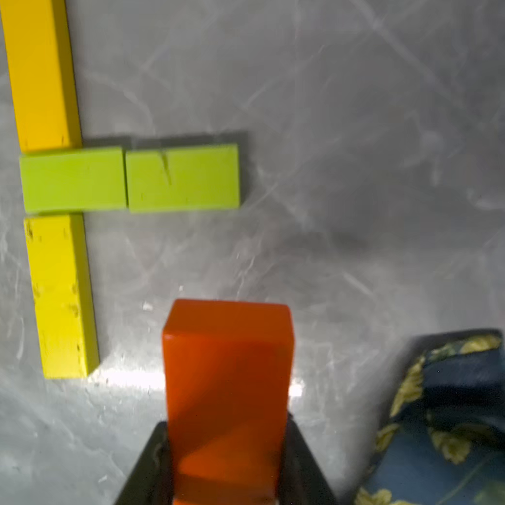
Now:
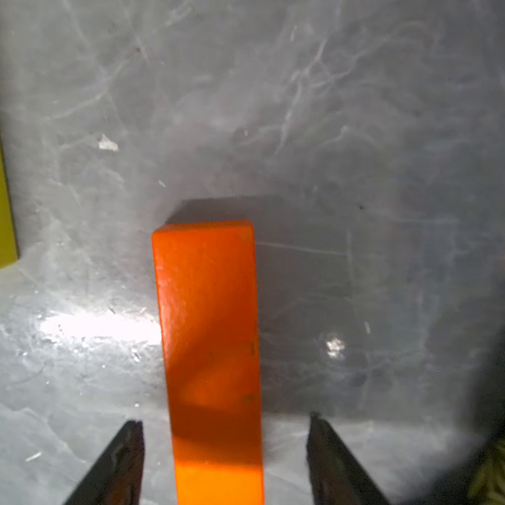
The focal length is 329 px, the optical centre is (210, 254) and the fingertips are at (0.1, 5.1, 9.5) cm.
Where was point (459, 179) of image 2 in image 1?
[330, 323]
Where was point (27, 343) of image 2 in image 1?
[102, 410]
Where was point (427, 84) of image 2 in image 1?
[307, 277]
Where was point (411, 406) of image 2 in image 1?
[320, 449]
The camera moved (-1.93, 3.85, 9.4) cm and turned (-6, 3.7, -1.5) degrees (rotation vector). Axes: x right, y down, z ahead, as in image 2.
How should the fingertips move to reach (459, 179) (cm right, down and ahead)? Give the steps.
In image 1: (330, 323)
Lens distortion: small
With the camera's turn undone = (330, 323) rotated by (6, -3.7, 1.5) degrees = (303, 289)
Disparity in x = 303 − 459 = -156 px
Pixels from centre = 303 − 210 = 93 px
Depth = (focal length × move right − pixels from centre × move ahead) / disparity = (329 × (-1.93) − 93 × 9.4) / (-156) = (-634.97 − 874.2) / (-156) = -1509.17 / (-156) = 9.7 cm
Right of the camera ≈ 7.3 cm
Down from the camera ≈ -2.0 cm
Offset = (right, down, depth) − fingertips = (7.3, -2.0, 9.7) − (0.1, 5.1, 9.5) = (7.2, -7.1, 0.2) cm
If I closed now, would that point be between the fingertips? no
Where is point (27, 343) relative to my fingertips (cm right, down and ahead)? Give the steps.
In image 1: (102, 410)
Lens distortion: small
With the camera's turn undone = (102, 410) rotated by (6, -3.7, 1.5) degrees = (80, 370)
Disparity in x = 80 − 27 = 53 px
Pixels from centre = 80 − 210 = -130 px
Depth = (focal length × move right − pixels from centre × move ahead) / disparity = (329 × (-1.93) − (-130) × 9.4) / 53 = (-634.97 − (-1222)) / 53 = 587.03 / 53 = 11.1 cm
Right of the camera ≈ -6.3 cm
Down from the camera ≈ 2.8 cm
Offset = (right, down, depth) − fingertips = (-6.3, 2.8, 11.1) − (0.1, 5.1, 9.5) = (-6.4, -2.3, 1.6) cm
If I closed now, would that point be between the fingertips? no
